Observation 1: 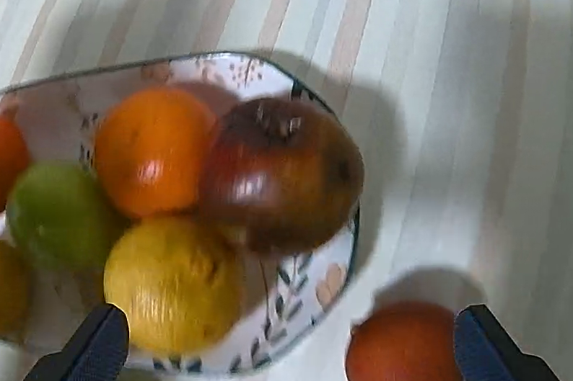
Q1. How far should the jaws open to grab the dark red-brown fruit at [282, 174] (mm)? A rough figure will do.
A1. My estimate is 59 mm.

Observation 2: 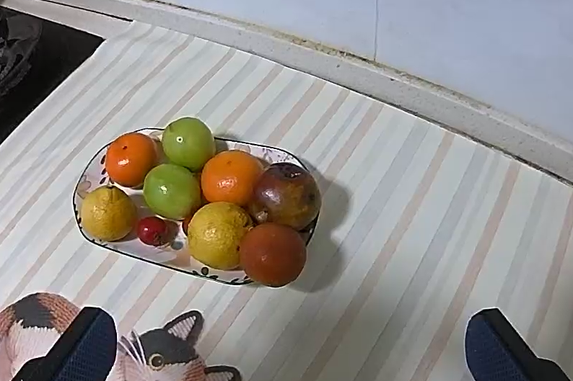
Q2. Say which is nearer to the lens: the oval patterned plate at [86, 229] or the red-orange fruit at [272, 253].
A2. The red-orange fruit is closer.

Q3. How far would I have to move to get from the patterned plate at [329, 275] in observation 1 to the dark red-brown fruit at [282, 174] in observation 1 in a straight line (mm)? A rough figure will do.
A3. My estimate is 63 mm.

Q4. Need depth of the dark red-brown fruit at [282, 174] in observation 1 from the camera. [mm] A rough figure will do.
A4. Looks like 152 mm.

